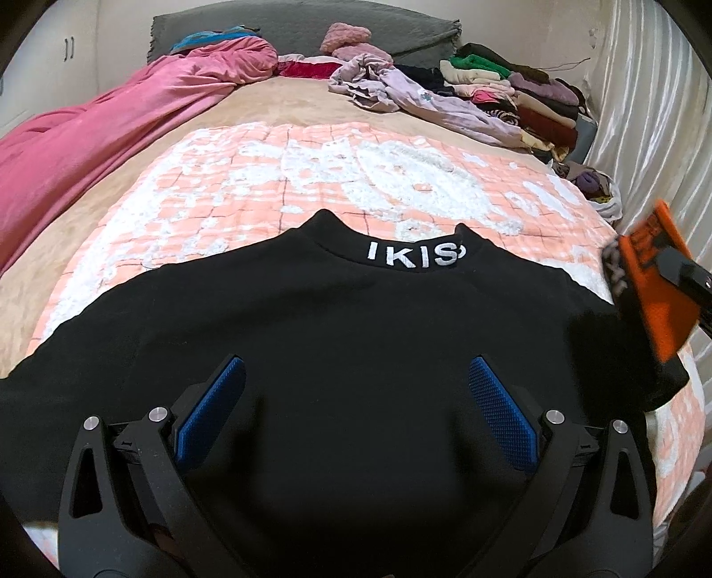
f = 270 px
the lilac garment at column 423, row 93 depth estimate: 73.8 centimetres
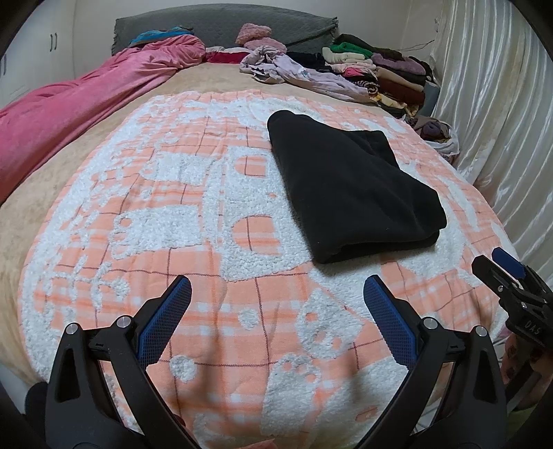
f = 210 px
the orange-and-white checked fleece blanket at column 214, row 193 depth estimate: 24.8 centimetres
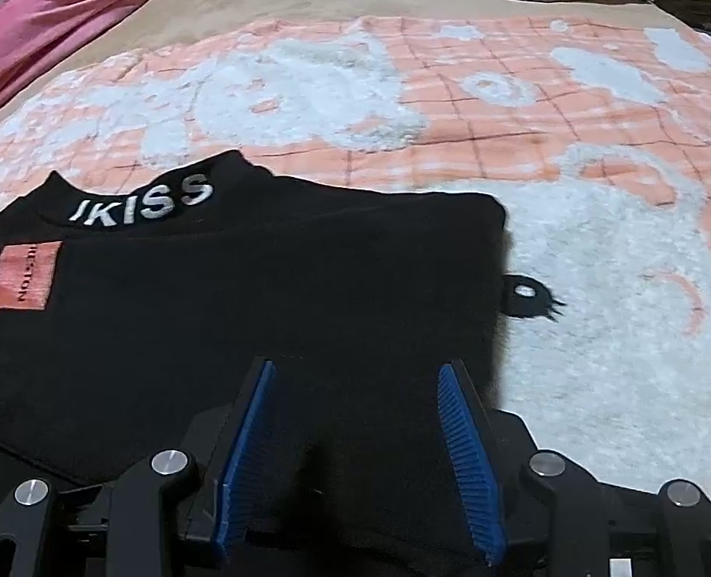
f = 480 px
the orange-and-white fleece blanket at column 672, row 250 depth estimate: 20.9 centimetres
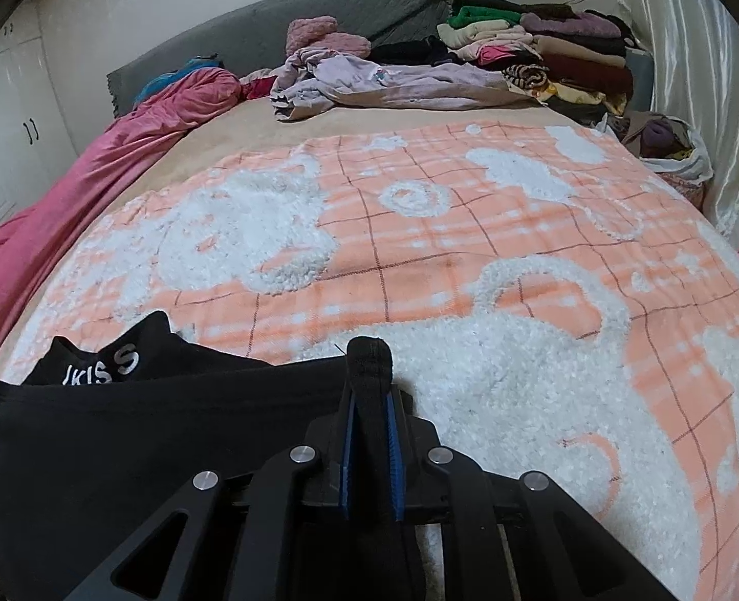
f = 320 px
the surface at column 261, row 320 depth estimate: 18.2 centimetres
